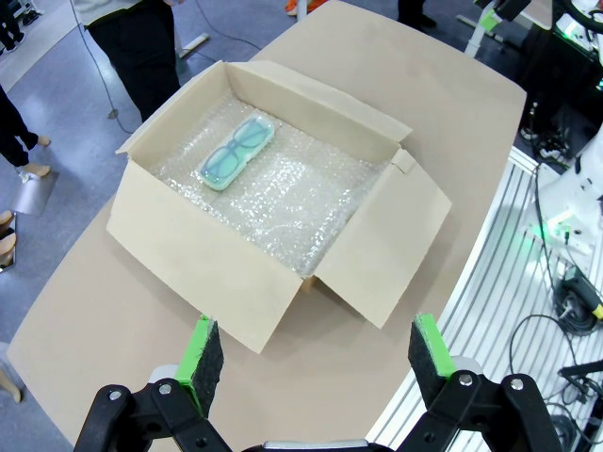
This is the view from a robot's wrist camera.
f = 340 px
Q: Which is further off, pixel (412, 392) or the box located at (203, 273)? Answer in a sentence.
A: It's pixel (412, 392).
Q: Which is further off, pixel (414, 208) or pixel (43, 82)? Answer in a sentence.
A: It's pixel (43, 82).
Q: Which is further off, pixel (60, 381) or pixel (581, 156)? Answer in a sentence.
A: It's pixel (581, 156).
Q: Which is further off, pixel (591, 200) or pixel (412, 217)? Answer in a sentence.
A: It's pixel (591, 200).
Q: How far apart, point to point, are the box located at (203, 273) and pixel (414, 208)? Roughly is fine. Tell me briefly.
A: Best guess: 318 millimeters.
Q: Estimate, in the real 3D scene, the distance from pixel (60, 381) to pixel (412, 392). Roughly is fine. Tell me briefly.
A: Roughly 637 millimeters.
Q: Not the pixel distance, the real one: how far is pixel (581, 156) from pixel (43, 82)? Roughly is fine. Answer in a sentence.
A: That's roughly 3337 millimeters.
